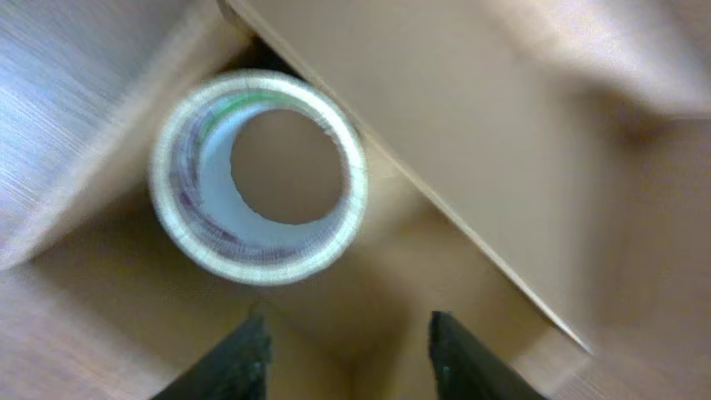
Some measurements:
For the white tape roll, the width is 4 inches.
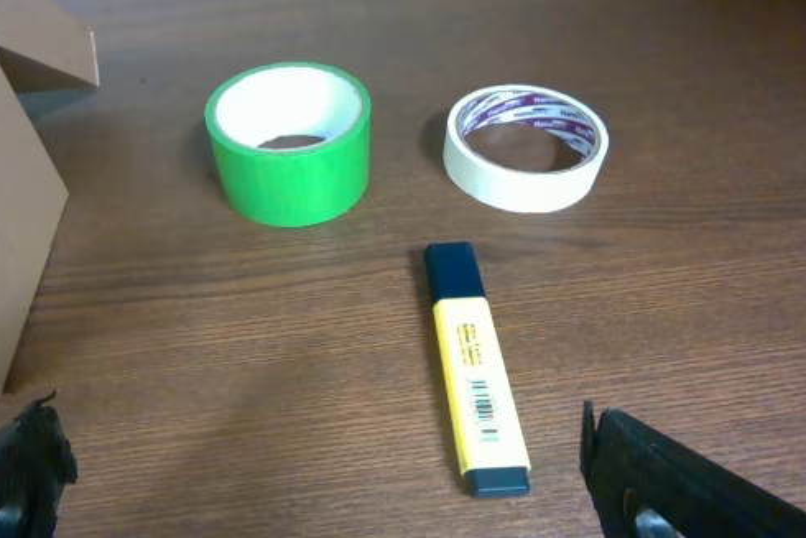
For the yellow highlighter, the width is 1 inch.
